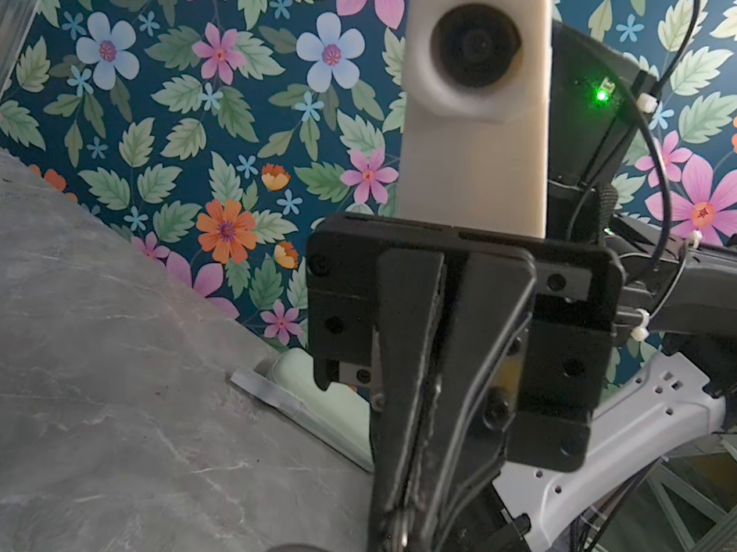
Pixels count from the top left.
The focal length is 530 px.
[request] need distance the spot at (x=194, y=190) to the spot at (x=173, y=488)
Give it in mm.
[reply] 414
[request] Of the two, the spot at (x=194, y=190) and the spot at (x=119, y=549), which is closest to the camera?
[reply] spot at (x=119, y=549)
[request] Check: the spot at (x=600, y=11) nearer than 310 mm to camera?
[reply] no
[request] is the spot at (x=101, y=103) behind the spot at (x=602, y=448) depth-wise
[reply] yes
